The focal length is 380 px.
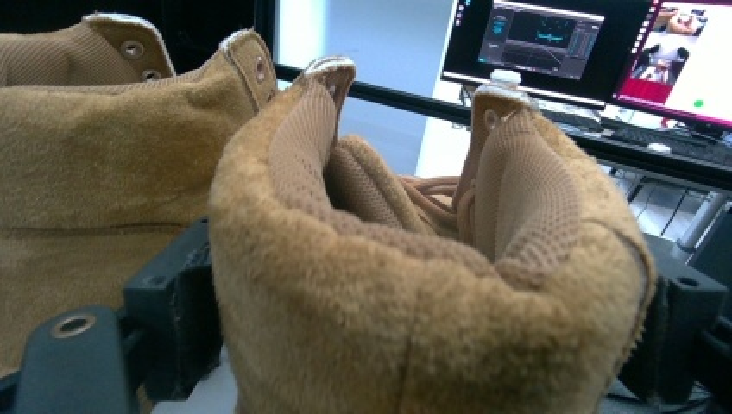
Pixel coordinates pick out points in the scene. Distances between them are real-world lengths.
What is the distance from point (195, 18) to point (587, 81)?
4.472 ft

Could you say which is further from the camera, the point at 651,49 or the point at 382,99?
the point at 651,49

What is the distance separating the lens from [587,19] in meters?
1.244

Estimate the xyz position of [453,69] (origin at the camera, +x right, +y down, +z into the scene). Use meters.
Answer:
(0.332, -0.515, 1.412)

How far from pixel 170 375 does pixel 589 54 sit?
1.560 metres

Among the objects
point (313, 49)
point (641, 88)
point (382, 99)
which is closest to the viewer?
point (382, 99)

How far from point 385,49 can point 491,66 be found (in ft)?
1.329

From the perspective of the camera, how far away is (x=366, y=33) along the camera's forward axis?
1.463 meters

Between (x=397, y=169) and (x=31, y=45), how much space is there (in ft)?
5.022

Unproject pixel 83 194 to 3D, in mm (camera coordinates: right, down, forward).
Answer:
(-81, -4, 107)

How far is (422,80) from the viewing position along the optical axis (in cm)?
146.5

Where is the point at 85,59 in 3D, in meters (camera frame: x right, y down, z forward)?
(-0.111, -0.058, 0.147)

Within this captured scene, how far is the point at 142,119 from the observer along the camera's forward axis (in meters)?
0.110

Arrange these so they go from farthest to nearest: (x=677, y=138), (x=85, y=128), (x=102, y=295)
1. (x=677, y=138)
2. (x=102, y=295)
3. (x=85, y=128)

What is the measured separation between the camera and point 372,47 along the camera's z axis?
58.19 inches

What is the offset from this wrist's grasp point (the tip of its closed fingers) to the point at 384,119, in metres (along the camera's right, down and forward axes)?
(0.071, -0.372, 1.473)

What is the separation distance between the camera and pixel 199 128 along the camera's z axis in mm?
125

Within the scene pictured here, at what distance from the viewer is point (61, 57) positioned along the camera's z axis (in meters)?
0.139

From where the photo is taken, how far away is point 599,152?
0.804 meters

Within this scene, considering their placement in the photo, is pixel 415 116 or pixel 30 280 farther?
pixel 415 116

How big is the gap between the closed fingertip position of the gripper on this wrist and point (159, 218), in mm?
81

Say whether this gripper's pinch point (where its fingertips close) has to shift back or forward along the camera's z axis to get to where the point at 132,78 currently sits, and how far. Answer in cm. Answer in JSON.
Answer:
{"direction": "forward", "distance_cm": 5.8}

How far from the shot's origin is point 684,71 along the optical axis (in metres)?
1.175

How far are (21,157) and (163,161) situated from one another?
0.033 metres

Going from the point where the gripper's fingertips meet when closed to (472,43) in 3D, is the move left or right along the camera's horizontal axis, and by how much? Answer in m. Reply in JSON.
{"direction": "right", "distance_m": 0.381}

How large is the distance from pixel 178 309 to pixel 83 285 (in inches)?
3.04

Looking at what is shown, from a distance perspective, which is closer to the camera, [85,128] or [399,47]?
[85,128]
